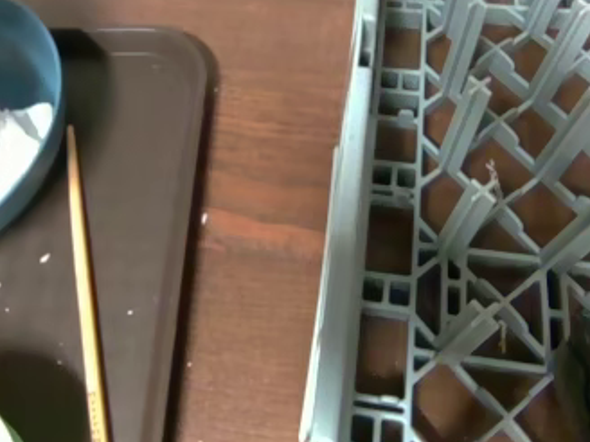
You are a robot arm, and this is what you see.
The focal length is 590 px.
If you stood in front of the camera looking at it, would the brown tray @ <135, 69> be on your left? no
If you push the brown tray @ <135, 69> toward the centre of the photo, on which side of it are you, right or left? left
Which thirds line would the thin wooden stick @ <83, 272> have to cross the centre of the frame to reach: right or left? right
